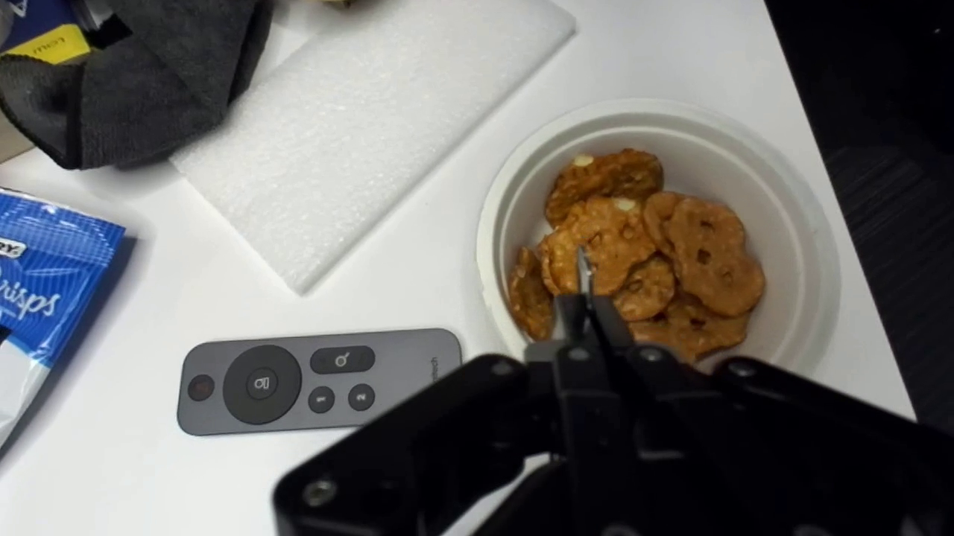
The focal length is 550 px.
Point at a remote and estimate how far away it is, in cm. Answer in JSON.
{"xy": [321, 380], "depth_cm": 27.5}
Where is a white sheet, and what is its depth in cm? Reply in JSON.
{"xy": [372, 134], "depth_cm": 31.5}
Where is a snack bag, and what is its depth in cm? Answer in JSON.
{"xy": [51, 284], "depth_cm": 27.1}
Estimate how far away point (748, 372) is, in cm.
11.8
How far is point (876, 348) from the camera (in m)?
0.278
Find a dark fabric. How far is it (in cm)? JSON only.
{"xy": [165, 97], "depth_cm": 29.5}
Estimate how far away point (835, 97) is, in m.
1.267
